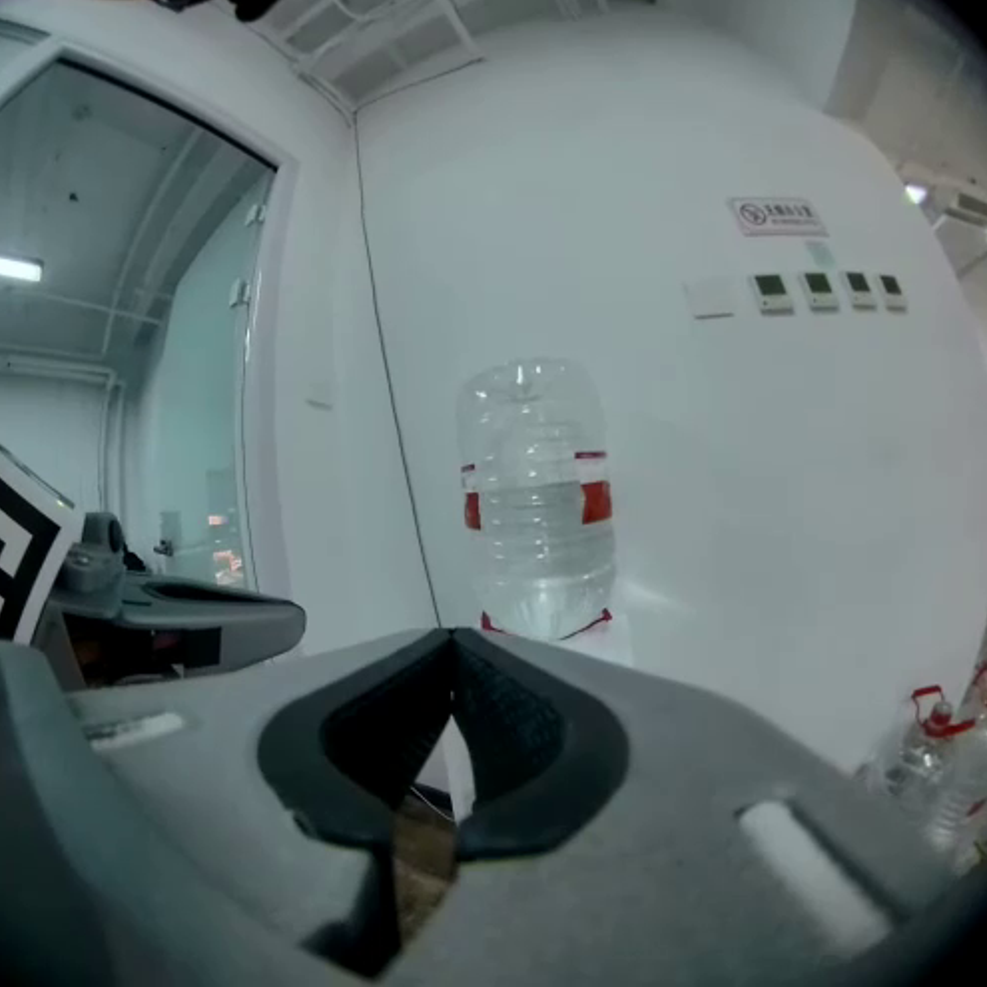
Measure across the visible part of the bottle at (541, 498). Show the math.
Actual size ≈ 21.9 cm
Opposite edges: (466, 504), (609, 494)
Apparent size = √((609 − 466)² + (504 − 494)²) = 143 px
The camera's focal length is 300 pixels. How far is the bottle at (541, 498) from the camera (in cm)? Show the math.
Depth = focal length × actual size ÷ apparent size = 300 × 21.9 ÷ 143 = 45.9 cm
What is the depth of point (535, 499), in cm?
40.9
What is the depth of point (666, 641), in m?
0.515
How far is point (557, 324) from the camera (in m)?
0.611
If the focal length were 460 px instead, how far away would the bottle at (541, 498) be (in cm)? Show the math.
Depth = focal length × actual size ÷ apparent size = 460 × 21.9 ÷ 143 = 70.4 cm
